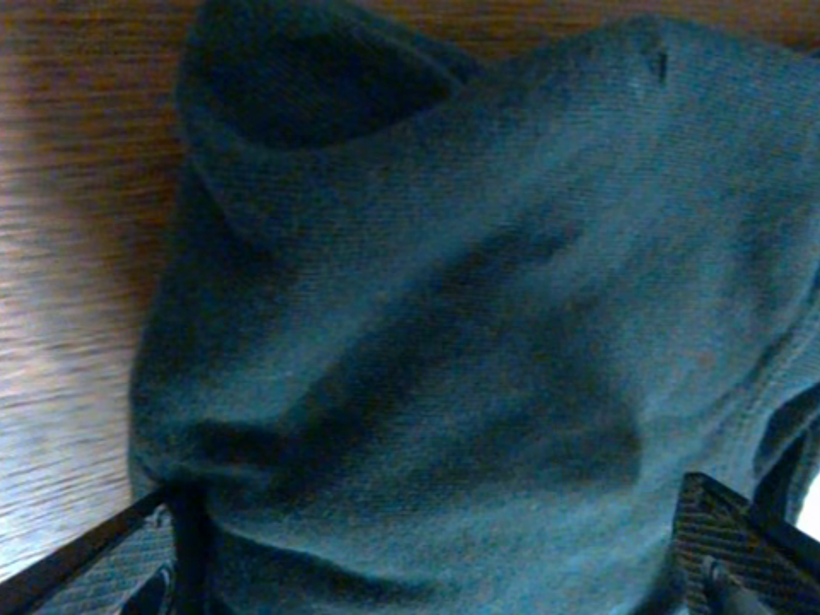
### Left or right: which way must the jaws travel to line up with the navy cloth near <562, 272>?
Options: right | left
right

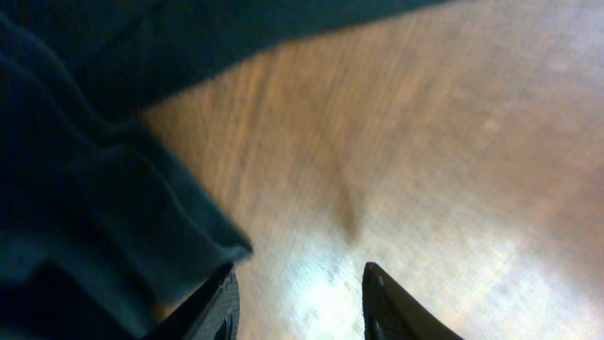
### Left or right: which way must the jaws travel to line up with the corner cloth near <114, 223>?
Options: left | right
left

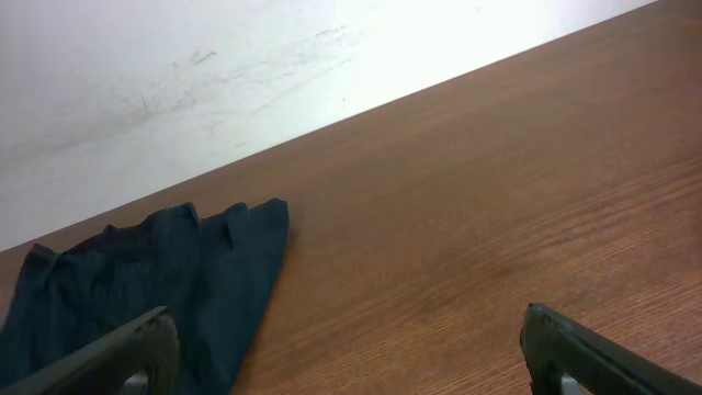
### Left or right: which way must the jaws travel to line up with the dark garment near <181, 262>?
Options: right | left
left

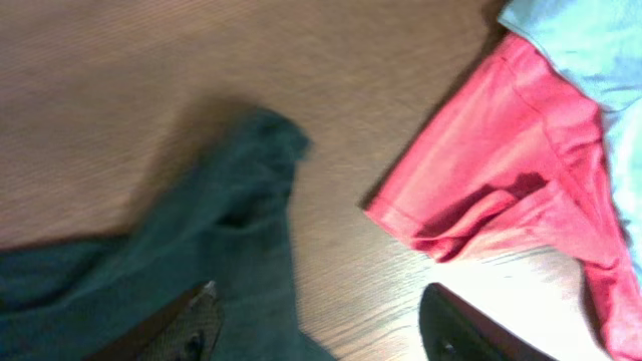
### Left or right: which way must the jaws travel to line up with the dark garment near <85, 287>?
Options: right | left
left

